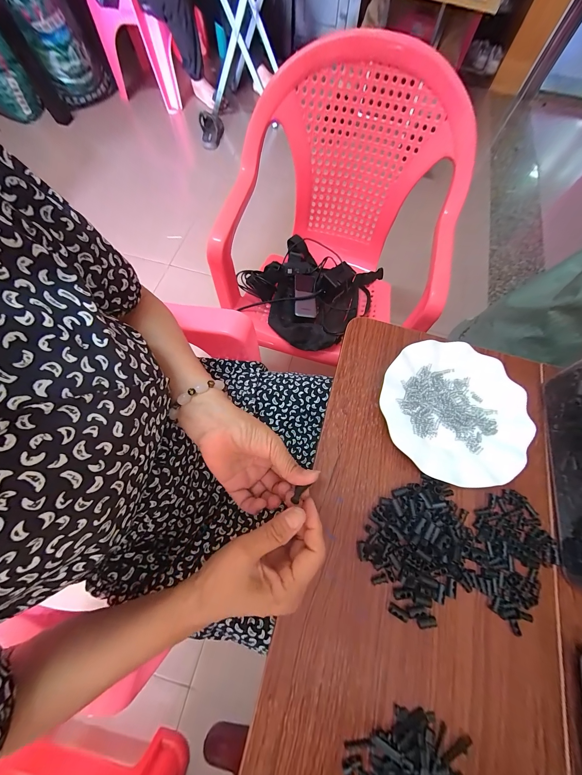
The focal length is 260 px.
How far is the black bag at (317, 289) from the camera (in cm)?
68.0
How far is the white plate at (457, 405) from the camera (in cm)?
34.4
